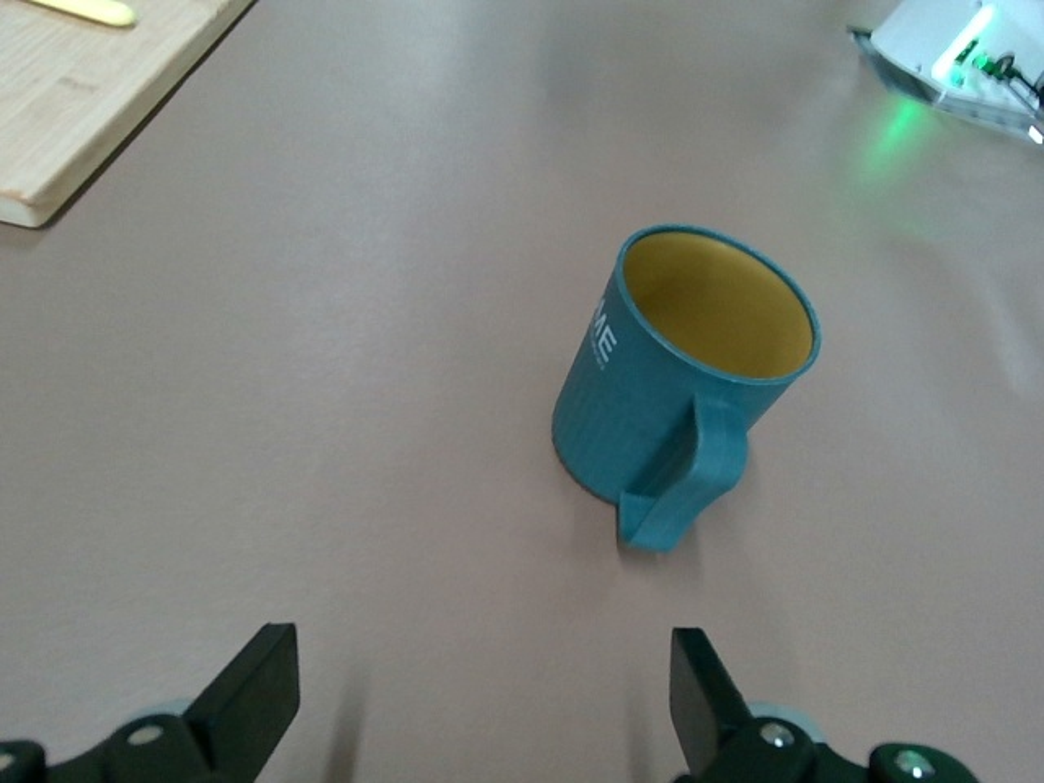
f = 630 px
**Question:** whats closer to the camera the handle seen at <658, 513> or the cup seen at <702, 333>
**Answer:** the handle

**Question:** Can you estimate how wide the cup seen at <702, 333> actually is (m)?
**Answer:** about 0.069 metres

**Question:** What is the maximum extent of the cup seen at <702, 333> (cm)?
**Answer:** about 11.9 centimetres

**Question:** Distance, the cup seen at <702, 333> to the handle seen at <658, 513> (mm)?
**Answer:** about 91 millimetres

